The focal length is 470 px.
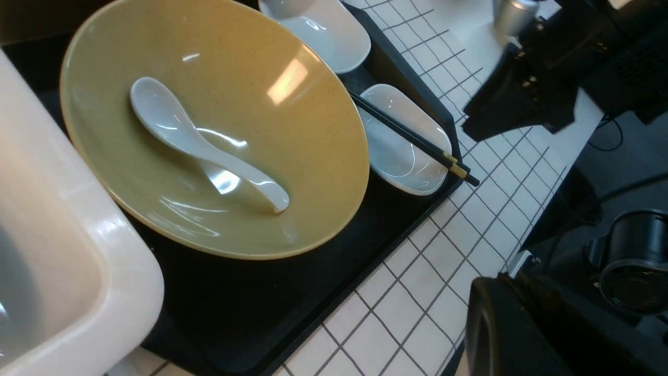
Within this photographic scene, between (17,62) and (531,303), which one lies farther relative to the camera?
(17,62)

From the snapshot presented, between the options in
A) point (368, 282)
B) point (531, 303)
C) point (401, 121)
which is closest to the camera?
point (531, 303)

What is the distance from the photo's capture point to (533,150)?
2.353ft

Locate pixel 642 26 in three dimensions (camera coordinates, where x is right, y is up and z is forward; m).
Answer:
(0.214, 0.117, 0.330)

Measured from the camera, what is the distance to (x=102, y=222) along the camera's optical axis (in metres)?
0.193

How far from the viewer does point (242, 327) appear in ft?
1.166

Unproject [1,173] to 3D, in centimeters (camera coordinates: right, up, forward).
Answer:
(-14.2, 0.9, 20.1)

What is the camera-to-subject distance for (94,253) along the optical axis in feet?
0.616

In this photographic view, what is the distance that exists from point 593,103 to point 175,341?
0.923 meters

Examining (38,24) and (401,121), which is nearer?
(38,24)

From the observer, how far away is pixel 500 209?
1.971 feet

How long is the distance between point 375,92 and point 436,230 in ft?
0.570

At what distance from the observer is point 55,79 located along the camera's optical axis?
1.230 feet

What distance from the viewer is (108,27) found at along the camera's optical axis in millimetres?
325

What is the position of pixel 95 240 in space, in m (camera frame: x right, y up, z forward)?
(-0.096, -0.019, 0.189)

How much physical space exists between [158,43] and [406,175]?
0.940 ft

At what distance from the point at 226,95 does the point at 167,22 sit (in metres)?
0.076

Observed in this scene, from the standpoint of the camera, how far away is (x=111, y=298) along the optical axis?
0.182 meters

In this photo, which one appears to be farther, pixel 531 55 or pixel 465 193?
pixel 465 193

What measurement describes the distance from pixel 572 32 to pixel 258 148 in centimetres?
26.7

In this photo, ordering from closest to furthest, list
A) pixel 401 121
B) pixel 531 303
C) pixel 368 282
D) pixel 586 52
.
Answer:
pixel 531 303 < pixel 586 52 < pixel 368 282 < pixel 401 121

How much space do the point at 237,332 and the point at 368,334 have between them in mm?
120

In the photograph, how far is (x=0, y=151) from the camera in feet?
0.642
